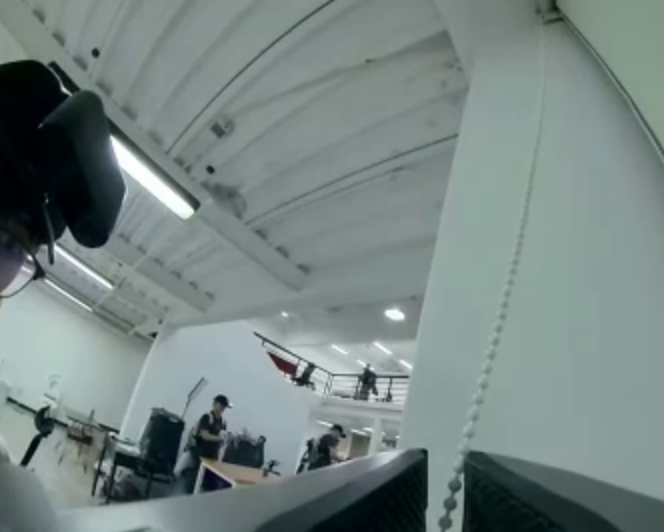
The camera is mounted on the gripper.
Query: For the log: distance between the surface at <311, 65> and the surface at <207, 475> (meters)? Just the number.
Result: 3.74
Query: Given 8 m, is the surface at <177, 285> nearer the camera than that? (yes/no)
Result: yes
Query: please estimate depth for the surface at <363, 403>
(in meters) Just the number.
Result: 3.96
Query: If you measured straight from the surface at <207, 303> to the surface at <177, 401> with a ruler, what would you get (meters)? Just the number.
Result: 1.52
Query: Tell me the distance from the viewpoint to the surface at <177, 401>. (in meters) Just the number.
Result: 3.88
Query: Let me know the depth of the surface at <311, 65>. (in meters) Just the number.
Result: 1.20
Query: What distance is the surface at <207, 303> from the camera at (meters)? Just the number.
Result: 3.52
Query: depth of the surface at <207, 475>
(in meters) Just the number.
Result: 2.99
